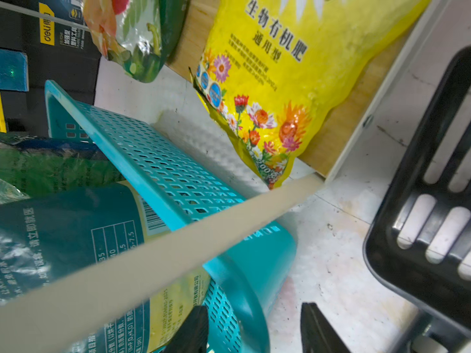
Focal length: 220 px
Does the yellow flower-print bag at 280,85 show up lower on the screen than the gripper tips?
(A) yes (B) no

B

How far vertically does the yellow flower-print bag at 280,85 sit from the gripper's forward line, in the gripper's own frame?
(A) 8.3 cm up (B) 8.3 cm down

A

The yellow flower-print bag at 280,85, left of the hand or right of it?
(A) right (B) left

A

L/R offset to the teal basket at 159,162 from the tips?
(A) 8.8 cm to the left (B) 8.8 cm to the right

A

